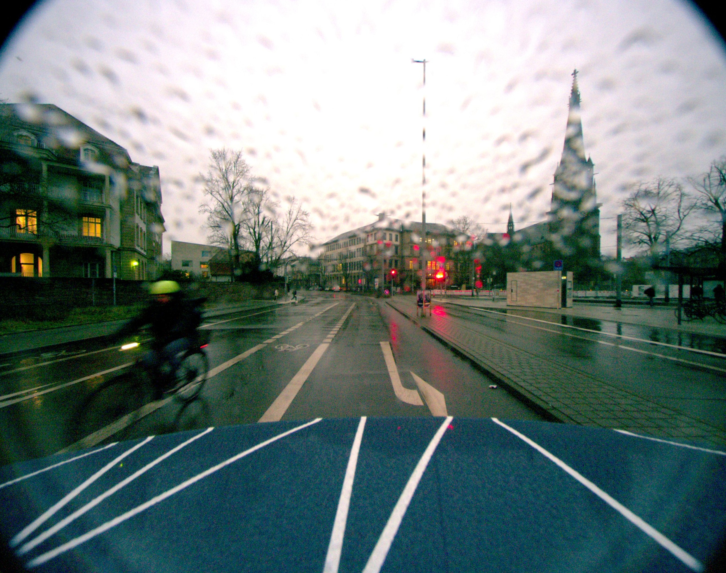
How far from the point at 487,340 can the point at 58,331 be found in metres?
15.4

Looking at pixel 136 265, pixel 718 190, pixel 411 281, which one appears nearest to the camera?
pixel 136 265

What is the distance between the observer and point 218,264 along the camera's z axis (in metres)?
62.0

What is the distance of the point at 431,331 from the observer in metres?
8.64

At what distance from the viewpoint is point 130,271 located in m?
31.3

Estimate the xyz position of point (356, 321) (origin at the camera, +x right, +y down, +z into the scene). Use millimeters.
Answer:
(-410, 1619, 13019)

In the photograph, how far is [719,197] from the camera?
1463 inches

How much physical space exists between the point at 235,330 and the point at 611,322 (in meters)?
17.2

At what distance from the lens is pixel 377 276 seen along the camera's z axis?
69.8 metres

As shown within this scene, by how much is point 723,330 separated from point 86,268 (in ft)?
167

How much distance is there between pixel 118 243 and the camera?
1207 inches

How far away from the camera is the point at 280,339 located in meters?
8.63

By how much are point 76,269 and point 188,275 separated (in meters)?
14.5

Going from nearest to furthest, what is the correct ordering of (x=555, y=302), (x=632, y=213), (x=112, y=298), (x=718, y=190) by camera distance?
1. (x=555, y=302)
2. (x=112, y=298)
3. (x=718, y=190)
4. (x=632, y=213)

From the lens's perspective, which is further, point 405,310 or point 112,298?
point 112,298

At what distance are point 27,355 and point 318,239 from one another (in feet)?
103

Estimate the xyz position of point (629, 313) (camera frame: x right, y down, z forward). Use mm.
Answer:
(17054, 1537, 16399)

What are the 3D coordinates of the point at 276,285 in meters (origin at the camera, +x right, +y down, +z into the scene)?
(-13.16, -0.56, 38.32)

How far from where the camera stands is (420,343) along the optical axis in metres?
7.49

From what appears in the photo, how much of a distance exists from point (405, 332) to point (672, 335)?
9.46 metres

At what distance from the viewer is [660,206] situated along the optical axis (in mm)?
44840

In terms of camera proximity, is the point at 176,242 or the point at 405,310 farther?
the point at 176,242

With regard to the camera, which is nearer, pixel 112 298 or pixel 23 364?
pixel 23 364
